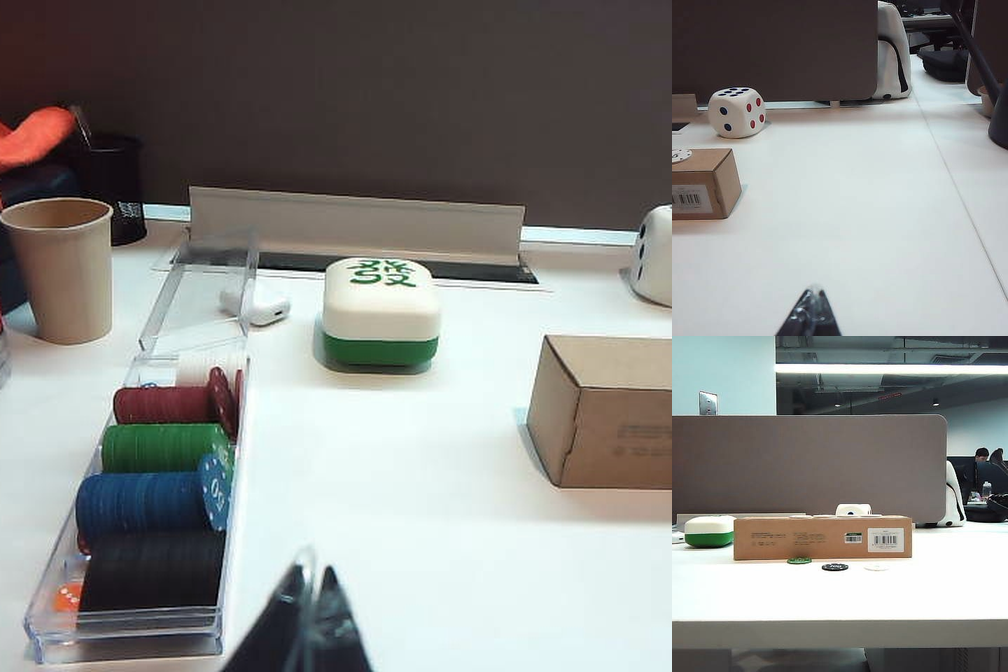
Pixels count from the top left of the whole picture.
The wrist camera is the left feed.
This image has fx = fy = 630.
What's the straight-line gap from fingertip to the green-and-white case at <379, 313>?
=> Around 353 millimetres
